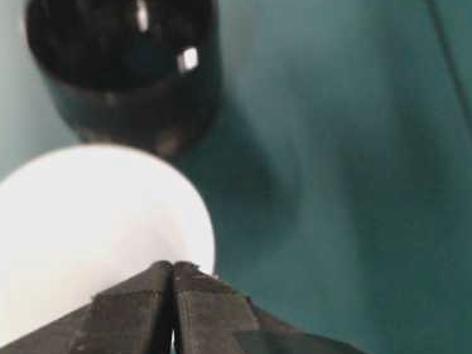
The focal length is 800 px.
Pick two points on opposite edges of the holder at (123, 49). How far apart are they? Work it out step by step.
Real size ≈ 6.8 cm
Edge pixels: (30, 52), (220, 52)
Size in the image = 220 - 30 = 190 px
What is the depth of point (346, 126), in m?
0.34
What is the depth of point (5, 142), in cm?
35.1
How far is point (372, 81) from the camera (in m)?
0.35
